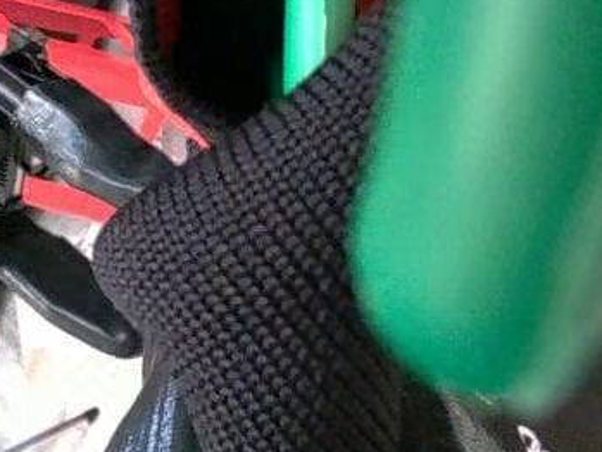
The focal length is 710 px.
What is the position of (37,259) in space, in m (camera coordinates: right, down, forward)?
(-0.091, 0.011, 0.230)

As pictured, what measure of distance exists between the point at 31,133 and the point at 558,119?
189mm

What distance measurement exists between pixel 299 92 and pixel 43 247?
7.69 inches

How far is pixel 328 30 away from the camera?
0.229 feet

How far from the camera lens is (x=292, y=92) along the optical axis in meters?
0.06

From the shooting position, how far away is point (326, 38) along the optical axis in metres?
0.07

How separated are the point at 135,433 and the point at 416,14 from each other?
4.6 cm

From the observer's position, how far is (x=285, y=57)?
7.5 centimetres

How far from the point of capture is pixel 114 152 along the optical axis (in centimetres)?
20.1

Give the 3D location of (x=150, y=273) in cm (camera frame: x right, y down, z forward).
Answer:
(-1.3, 0.4, 5.8)

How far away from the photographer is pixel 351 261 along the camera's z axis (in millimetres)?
61

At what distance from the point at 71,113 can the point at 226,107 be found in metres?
0.14

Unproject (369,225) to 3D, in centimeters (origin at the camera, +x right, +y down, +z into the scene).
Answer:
(0.6, 0.0, 6.1)

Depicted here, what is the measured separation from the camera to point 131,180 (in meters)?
0.20

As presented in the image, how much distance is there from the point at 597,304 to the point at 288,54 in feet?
0.12

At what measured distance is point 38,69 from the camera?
222 mm

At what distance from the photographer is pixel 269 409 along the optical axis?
5.6cm
